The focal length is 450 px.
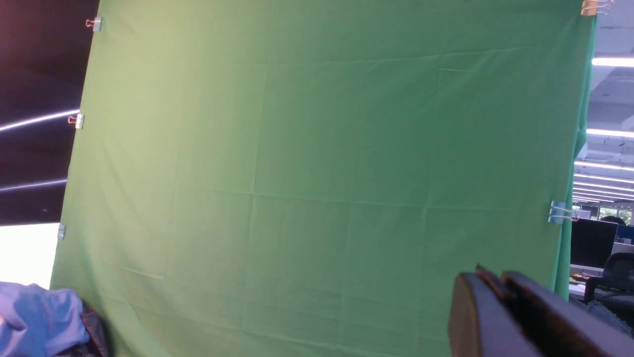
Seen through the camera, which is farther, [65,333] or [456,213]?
[65,333]

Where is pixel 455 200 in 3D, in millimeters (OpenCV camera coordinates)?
(203, 21, 706)

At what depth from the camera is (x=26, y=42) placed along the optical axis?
1187 millimetres

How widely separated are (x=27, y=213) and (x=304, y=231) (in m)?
0.798

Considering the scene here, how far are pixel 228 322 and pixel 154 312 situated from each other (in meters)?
0.177

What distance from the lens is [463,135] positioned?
713 millimetres

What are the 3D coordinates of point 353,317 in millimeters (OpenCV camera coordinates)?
(46, 219, 752)

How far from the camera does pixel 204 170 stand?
88.9cm

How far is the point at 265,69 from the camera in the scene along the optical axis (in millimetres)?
863

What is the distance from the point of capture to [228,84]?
892 millimetres

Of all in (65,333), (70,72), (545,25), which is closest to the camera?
(545,25)

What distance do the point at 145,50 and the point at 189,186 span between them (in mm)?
341

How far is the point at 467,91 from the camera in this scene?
717 millimetres

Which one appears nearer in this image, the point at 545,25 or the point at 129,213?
the point at 545,25

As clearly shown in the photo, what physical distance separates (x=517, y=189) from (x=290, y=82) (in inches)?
17.16

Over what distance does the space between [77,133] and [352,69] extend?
664mm

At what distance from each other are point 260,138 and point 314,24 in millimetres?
233

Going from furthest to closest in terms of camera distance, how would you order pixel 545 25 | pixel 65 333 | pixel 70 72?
pixel 70 72 > pixel 65 333 > pixel 545 25

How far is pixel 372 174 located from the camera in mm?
760

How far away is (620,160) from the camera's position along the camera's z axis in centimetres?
382.8

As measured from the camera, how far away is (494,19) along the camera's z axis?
71.5 cm

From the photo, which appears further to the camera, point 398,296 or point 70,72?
point 70,72

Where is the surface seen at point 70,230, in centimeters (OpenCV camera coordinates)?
(-58.3, 9.9, 103.0)
